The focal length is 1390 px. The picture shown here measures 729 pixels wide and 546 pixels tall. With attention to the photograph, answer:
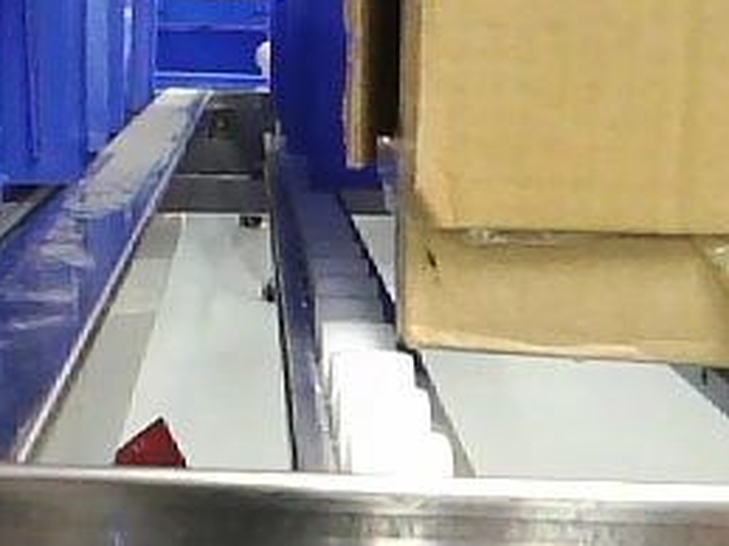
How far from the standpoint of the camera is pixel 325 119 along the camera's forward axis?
713 millimetres

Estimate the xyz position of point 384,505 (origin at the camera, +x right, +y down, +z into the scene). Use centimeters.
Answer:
(0.3, 3.7, 22.6)

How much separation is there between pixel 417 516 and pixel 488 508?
11 millimetres

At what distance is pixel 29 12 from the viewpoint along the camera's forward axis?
2.159 ft

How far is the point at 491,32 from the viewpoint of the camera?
362 mm

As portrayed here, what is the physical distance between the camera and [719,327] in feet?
1.26

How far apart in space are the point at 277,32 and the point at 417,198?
430 mm

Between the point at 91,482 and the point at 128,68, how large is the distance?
25.37 inches

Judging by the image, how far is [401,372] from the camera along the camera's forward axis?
36.9 cm

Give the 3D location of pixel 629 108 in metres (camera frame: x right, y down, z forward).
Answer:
(0.066, -0.042, 0.365)

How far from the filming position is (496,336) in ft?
1.27

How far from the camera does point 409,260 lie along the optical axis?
15.05 inches

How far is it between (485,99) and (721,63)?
0.189ft

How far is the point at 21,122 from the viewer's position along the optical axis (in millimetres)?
670

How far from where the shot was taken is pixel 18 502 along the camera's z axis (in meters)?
0.22

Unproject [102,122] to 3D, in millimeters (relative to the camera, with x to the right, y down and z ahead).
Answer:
(-138, -80, 727)

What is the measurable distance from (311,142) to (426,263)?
35.1 centimetres
